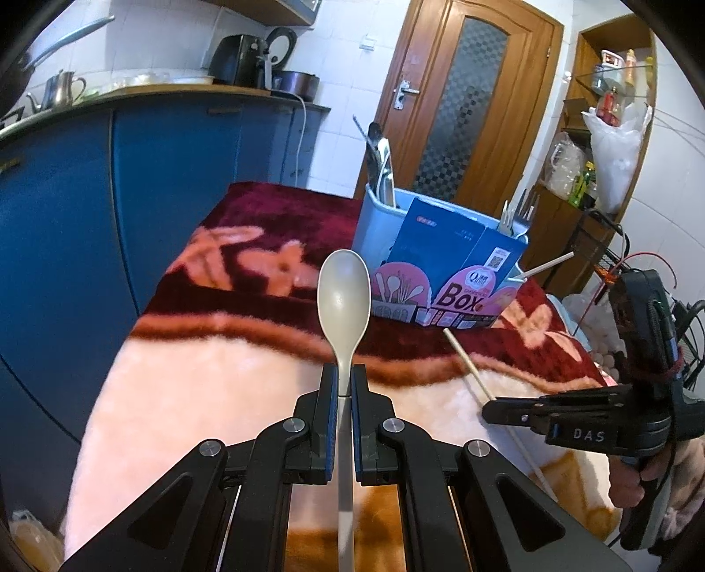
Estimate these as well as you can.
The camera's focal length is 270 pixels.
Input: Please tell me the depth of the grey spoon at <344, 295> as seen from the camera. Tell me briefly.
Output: Approximately 14 cm.
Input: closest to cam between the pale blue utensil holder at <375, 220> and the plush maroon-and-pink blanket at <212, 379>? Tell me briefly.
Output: Closer: the plush maroon-and-pink blanket
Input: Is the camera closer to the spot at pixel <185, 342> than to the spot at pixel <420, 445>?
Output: nope
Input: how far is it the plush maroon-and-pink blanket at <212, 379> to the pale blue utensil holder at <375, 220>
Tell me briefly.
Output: Just about 17 cm.
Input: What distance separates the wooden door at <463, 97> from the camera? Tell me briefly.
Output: I'd say 103 cm.
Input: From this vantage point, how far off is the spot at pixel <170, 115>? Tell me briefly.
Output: Maybe 41 cm.
